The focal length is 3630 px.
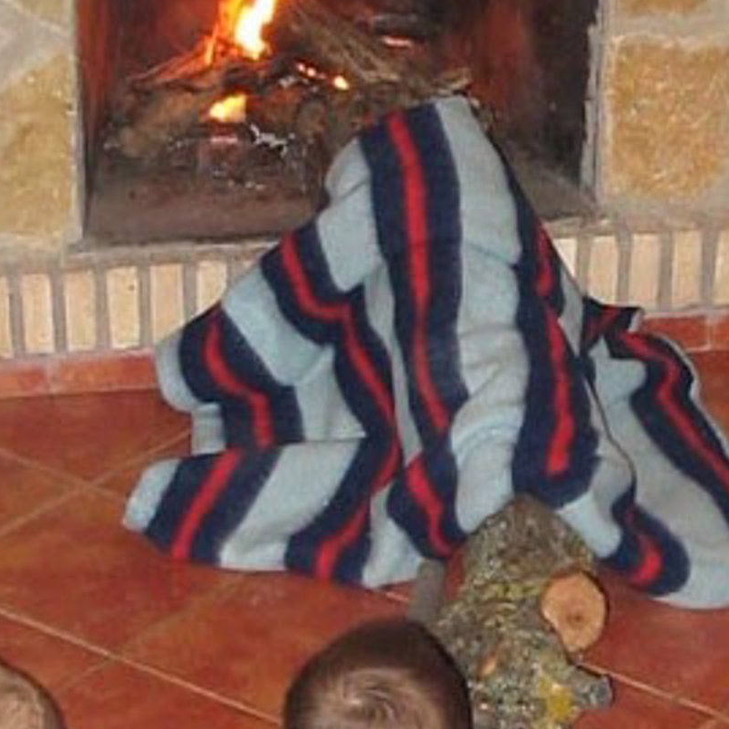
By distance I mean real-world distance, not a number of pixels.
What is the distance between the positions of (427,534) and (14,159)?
2.69 feet

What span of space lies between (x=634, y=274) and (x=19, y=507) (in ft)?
3.15

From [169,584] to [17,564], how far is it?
0.56ft

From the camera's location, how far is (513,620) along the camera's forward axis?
3436 millimetres

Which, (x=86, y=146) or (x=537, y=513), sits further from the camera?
(x=86, y=146)

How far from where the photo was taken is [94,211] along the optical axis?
4512 mm

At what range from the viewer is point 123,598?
12.4ft

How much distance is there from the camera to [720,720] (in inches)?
137

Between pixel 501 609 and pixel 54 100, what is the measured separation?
1.10 meters

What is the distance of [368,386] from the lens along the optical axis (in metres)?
4.10

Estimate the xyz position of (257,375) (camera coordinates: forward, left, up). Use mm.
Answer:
(4238, 125, -13)

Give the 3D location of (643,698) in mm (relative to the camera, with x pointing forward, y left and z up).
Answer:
(3548, -273, -327)

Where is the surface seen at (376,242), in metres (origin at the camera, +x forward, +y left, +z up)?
(4.06, -0.01, 0.14)

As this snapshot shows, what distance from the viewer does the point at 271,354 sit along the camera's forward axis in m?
4.22

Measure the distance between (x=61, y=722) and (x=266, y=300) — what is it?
3.06 ft

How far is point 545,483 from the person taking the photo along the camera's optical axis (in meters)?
3.70

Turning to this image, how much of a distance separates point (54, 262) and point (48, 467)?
0.32 m

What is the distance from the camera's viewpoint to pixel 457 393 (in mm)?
3836

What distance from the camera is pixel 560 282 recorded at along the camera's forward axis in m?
4.16

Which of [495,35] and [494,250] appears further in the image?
[495,35]
